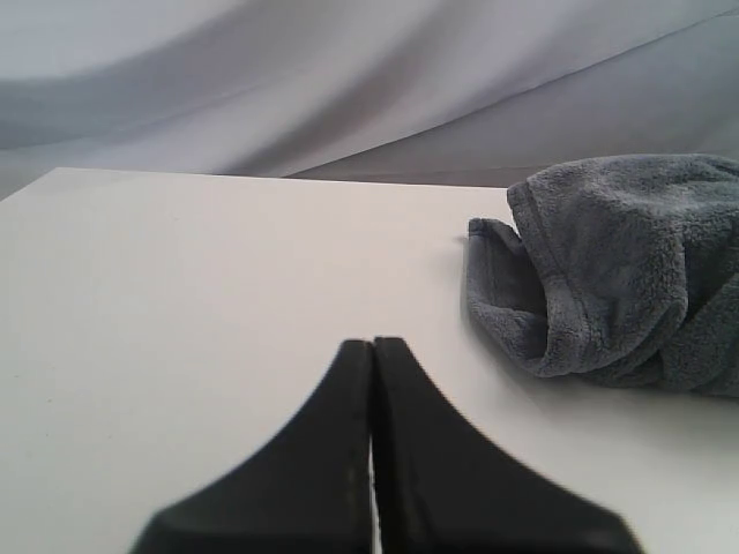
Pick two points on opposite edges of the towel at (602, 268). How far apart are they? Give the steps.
Physical size ≈ 16.3 cm
Endpoints: (602, 158), (602, 384)
Apparent size = 384 − 158 = 226 px
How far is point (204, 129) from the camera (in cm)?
108.2
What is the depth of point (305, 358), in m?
0.393
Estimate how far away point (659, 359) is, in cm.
34.2
